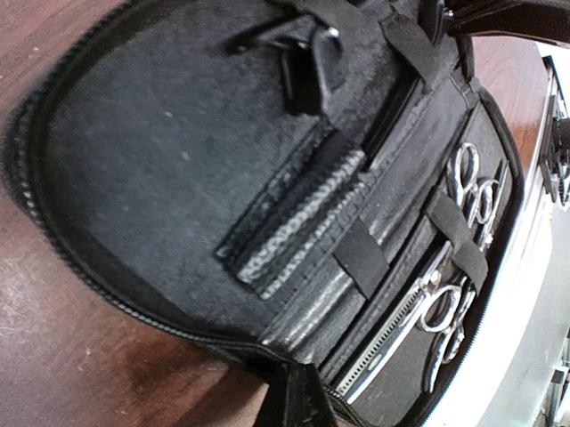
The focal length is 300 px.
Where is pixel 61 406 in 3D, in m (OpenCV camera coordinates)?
(-0.077, 0.061, 0.066)

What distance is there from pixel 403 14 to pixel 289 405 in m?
0.15

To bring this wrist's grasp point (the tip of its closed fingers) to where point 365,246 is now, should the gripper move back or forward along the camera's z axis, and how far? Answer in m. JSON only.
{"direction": "forward", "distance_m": 0.019}

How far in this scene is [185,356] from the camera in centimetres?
8.8

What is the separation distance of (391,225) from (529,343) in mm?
315

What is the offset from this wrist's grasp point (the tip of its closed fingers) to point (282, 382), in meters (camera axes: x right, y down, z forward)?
(-0.004, -0.007, -0.015)

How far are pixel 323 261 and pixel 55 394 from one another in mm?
105

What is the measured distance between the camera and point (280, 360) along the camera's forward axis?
98 millimetres

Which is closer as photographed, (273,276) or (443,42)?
(273,276)

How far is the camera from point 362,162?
0.329 feet

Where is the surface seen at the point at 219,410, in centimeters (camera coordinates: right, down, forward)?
(-2.7, 6.9, 9.4)

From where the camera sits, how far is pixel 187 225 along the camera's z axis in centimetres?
8.2

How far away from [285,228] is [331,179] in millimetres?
21

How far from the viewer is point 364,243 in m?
0.11

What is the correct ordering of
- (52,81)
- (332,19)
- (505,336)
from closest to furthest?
1. (52,81)
2. (332,19)
3. (505,336)

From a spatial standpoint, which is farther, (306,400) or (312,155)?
(312,155)

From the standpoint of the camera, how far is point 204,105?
80 millimetres

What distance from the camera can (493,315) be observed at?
7.65 inches

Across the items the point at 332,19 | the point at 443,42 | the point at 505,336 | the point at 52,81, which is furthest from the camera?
the point at 505,336

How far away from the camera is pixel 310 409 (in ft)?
0.21

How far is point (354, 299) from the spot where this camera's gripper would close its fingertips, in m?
0.04

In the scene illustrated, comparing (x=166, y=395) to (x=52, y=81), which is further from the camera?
(x=166, y=395)

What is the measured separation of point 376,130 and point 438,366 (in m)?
0.13

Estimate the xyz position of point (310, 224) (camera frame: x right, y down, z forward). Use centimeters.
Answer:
(0.6, 0.1, 9.3)

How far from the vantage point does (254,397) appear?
100 mm

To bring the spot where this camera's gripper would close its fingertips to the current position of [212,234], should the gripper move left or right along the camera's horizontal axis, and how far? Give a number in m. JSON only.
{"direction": "left", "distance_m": 0.024}

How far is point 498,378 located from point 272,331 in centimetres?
26.2
